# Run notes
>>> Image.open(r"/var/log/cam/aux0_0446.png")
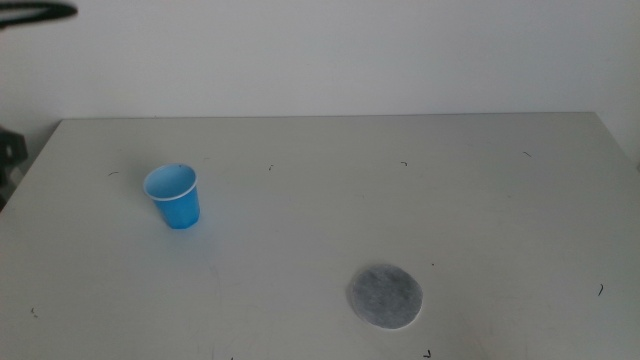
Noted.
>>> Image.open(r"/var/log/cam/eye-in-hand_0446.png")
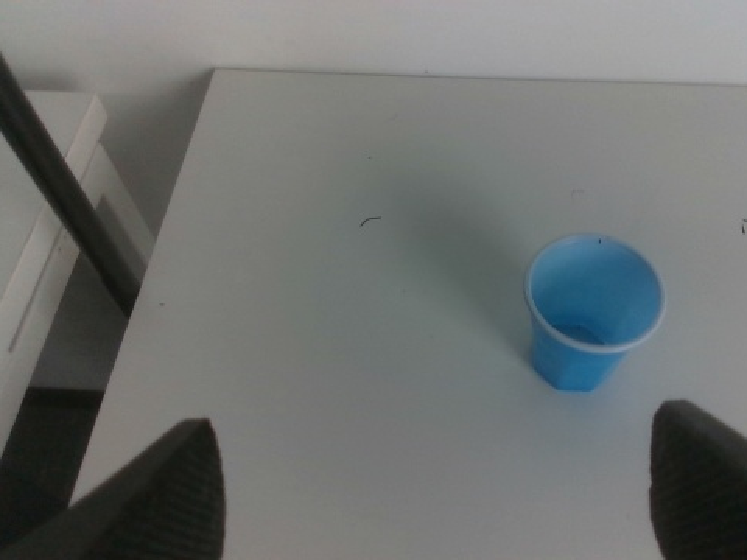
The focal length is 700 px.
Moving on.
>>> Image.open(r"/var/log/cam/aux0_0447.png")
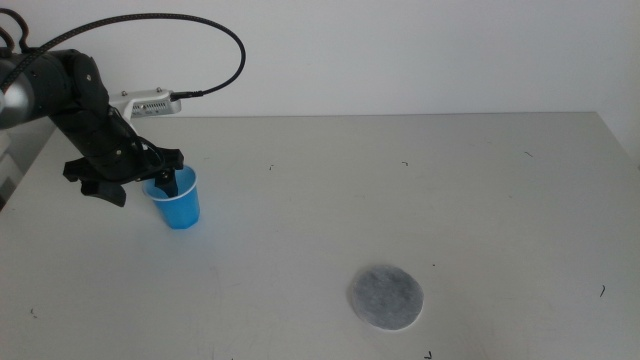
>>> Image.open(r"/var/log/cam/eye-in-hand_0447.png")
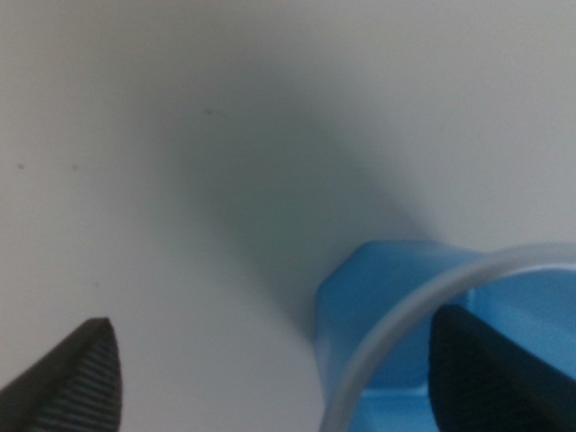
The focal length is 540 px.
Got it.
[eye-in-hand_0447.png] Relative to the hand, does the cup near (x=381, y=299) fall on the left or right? right
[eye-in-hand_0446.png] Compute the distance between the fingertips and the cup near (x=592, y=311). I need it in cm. 32.0
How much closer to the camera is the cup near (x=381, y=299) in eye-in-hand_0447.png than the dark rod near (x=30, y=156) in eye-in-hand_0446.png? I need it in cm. 20.2
